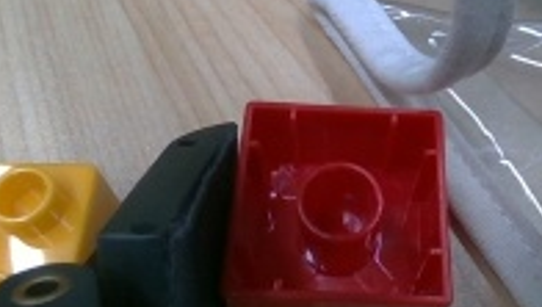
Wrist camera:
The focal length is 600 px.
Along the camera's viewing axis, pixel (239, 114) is 12.4 cm out.
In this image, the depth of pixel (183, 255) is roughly 6.7 cm.
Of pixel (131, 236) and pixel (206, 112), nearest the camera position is pixel (131, 236).
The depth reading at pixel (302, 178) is 9.2 cm.
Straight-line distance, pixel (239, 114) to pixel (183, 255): 6.0 cm.
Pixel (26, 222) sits 9.0 cm from the camera.
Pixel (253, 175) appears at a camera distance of 8.9 cm.
